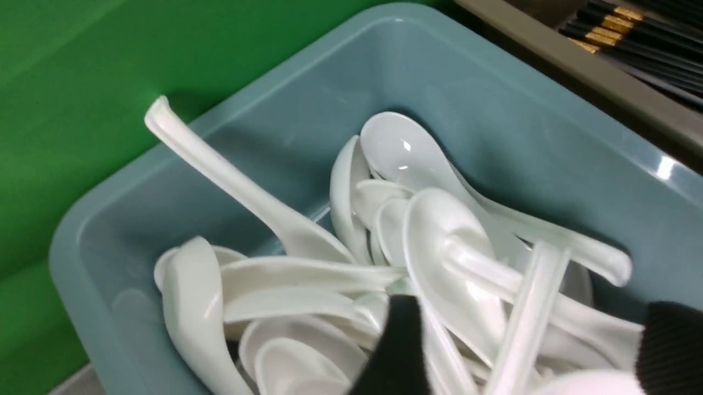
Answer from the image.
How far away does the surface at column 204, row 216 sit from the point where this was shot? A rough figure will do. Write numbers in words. Twenty-seven centimetres
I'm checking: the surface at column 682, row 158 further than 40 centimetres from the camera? No
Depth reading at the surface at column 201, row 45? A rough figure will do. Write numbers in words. Twenty-four centimetres
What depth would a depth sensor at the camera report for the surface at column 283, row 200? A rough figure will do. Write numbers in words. Thirty-one centimetres
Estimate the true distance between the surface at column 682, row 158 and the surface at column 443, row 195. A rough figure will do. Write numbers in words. Eleven centimetres
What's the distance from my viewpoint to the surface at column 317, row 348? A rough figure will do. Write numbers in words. Twenty-two centimetres
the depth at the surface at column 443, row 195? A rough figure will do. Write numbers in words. Twenty-one centimetres
